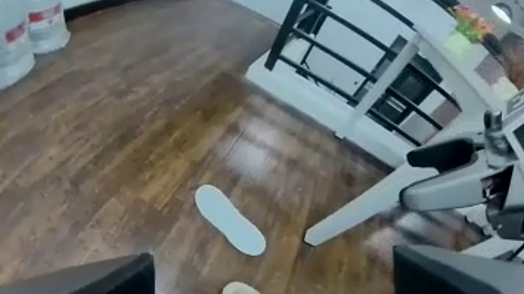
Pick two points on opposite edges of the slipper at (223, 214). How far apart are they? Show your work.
Real span ≈ 35.5 cm
Opposite edges: (197, 189), (262, 253)
Span in pixels = √((262 − 197)² + (253 − 189)²) = 91 px
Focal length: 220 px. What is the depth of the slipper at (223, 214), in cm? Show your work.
Depth = focal length × real span ÷ span in pixels = 220 × 35.5 ÷ 91 = 85.8 cm
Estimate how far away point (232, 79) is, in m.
1.410
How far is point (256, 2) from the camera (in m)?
2.485
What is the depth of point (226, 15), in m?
2.076
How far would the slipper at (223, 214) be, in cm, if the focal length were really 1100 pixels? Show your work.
Depth = focal length × real span ÷ span in pixels = 1100 × 35.5 ÷ 91 = 429.1 cm
